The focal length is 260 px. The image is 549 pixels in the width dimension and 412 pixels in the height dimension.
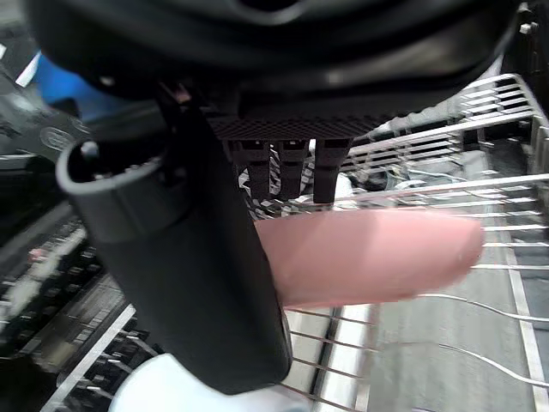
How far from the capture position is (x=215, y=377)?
0.082 m

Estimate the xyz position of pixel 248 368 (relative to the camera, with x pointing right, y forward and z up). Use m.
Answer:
(-0.009, 0.082, -0.050)

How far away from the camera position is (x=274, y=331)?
80mm

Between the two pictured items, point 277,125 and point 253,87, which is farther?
point 277,125

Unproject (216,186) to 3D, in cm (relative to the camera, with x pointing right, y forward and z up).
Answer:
(-1.3, 5.6, 0.5)

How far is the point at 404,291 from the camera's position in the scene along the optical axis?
100 mm

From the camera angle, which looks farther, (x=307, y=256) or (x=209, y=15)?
(x=307, y=256)

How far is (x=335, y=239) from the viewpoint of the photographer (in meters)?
0.103

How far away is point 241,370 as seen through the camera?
8.2 centimetres

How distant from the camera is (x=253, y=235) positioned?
71mm

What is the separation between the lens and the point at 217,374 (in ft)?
0.265

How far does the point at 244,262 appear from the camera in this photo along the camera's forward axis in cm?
6.5

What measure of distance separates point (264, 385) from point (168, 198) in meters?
0.080

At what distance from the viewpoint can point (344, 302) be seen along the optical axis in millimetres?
108

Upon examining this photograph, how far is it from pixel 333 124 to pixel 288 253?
2.09 inches

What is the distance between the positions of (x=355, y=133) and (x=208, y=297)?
2.42 inches

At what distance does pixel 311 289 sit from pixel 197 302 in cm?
5.4

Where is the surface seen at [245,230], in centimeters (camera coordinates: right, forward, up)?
(-0.8, 6.6, -0.5)

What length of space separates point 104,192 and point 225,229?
0.024 m

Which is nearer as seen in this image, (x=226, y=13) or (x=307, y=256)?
(x=226, y=13)

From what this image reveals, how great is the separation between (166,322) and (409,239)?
0.275 feet

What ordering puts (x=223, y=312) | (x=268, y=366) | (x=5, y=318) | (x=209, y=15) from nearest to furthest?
(x=209, y=15) → (x=223, y=312) → (x=268, y=366) → (x=5, y=318)

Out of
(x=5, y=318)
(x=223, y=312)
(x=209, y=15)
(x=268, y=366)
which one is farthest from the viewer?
(x=5, y=318)
